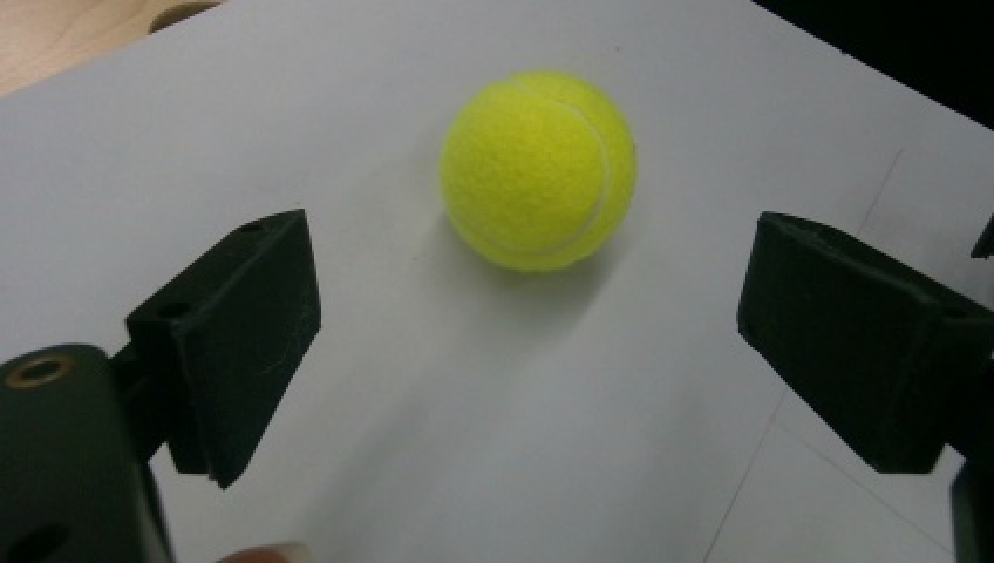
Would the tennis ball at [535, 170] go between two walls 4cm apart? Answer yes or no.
No.

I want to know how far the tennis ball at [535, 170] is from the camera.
0.144m.

